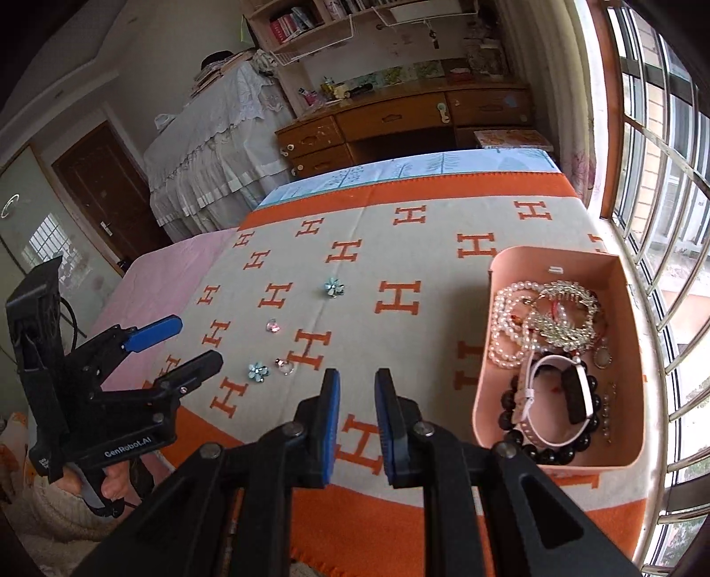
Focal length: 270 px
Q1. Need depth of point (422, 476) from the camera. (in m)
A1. 0.065 m.

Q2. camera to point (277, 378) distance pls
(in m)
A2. 0.270 m.

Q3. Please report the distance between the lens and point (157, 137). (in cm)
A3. 144.3 cm.

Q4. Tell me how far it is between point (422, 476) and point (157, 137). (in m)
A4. 2.581 m.

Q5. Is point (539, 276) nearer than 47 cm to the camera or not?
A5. Yes.

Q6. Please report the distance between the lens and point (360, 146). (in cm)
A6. 114.1 cm.

